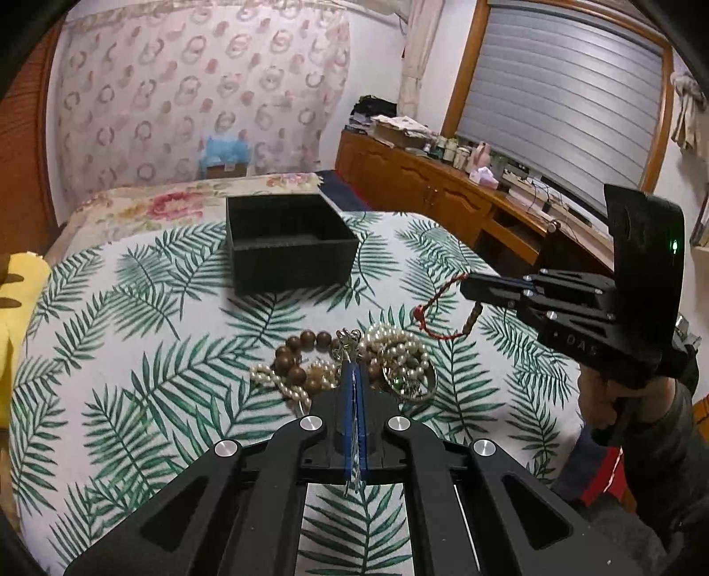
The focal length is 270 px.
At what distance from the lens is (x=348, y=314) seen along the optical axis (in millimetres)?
275

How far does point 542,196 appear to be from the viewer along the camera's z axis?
4.020 ft

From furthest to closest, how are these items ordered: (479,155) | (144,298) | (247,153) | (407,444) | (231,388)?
(247,153) → (479,155) → (144,298) → (231,388) → (407,444)

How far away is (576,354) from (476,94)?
7.054 ft

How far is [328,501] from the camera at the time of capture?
0.461ft

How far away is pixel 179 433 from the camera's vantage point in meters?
0.146

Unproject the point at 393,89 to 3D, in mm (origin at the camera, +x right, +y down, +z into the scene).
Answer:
(351, -1894, 1875)

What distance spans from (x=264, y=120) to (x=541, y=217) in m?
1.996

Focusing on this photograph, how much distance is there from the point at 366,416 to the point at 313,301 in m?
0.199

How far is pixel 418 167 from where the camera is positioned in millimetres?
1518

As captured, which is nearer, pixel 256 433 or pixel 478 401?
pixel 256 433

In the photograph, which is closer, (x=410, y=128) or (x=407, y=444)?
(x=407, y=444)

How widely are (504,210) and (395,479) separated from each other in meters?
1.469

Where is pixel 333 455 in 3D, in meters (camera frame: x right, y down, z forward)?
(-0.006, 0.044, 0.070)

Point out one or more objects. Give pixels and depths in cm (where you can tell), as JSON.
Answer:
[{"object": "box", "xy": [288, 248], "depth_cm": 24.3}, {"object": "pearls", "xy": [399, 346], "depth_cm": 22.6}, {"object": "cord", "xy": [437, 306]}, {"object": "tablecloth", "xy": [133, 355], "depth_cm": 17.5}]

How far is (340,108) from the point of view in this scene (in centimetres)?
188.1

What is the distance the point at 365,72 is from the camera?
5.561 feet

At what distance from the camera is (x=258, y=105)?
5.085 feet
